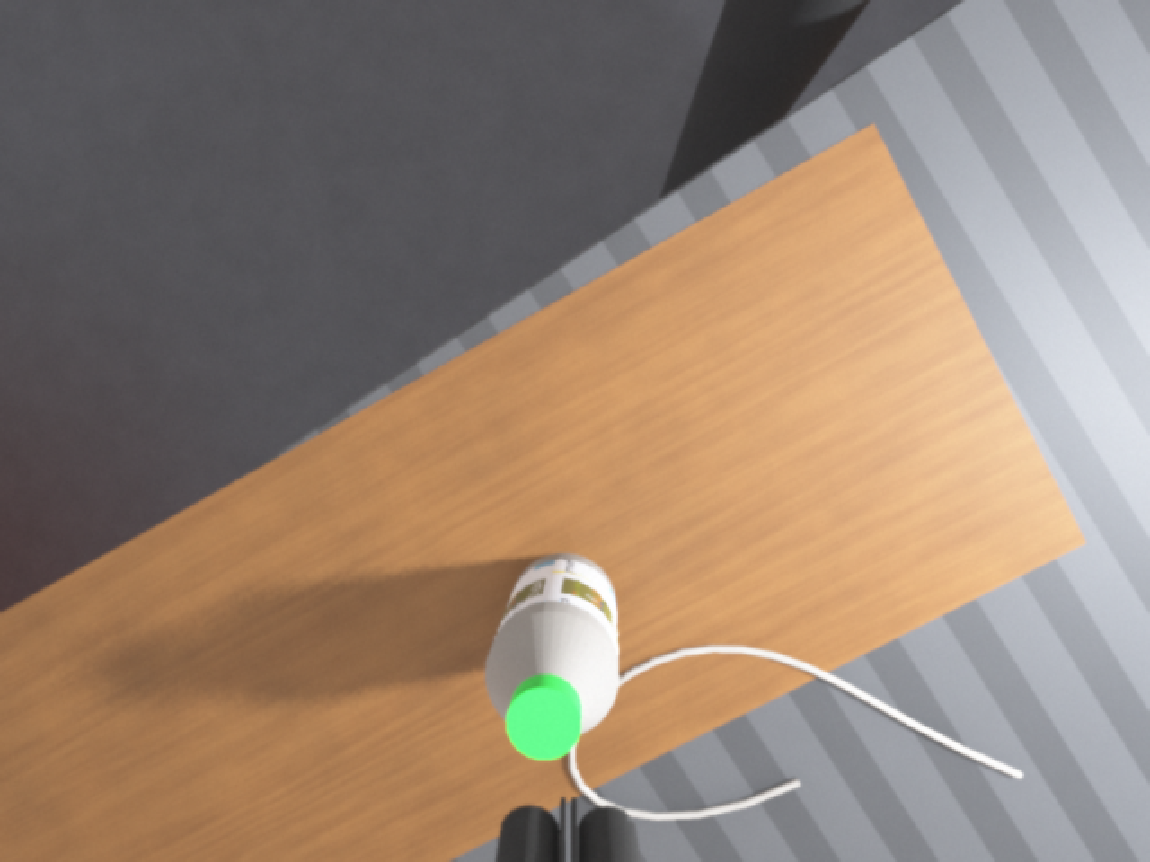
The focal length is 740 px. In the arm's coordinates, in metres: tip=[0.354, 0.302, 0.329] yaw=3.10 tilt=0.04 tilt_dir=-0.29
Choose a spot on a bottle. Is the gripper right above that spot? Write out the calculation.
Bottle: pixel (556, 656)
Where the gripper would land: (595, 474)
Offset right in the image ≈ -0.015 m
Offset up in the image ≈ -0.060 m
Image right, in the arm's axes = (cos(yaw), sin(yaw)) = (cos(3.10), sin(3.10)) = (-0.999, 0.042)
Image up, in the arm's axes = (-sin(yaw), cos(yaw)) = (-0.042, -0.999)
Move = offset right × image right + offset up × image up = -0.015 × (-0.999, 0.042) + (-0.060) × (-0.042, -0.999) = (0.018, 0.059) m
Goal = tip + move = (0.354, 0.302) + (0.018, 0.059) = (0.372, 0.361) m
Length of the move = √(0.018² + 0.059²) = 0.062 m
Lined up (within 0.02 m)? 0.062 ≥ 0.02, so no
